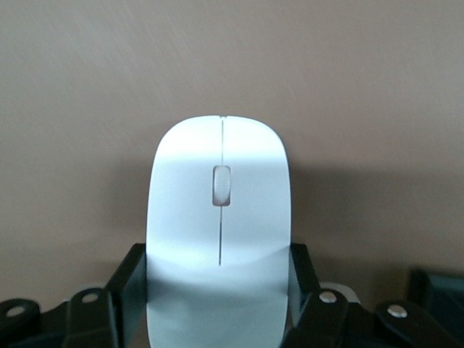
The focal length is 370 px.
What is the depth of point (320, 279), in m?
0.18
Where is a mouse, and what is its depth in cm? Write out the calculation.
Position in the image: (218, 233)
Edges: (146, 231), (290, 231)
Apparent span = 290 - 146 = 144 px
Real span: about 5.7 cm
Distance from the camera = focal length * real span / apparent span = 370 * 5.7 / 144 = 14.6 cm
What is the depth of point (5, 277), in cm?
17.2
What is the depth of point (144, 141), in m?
0.17
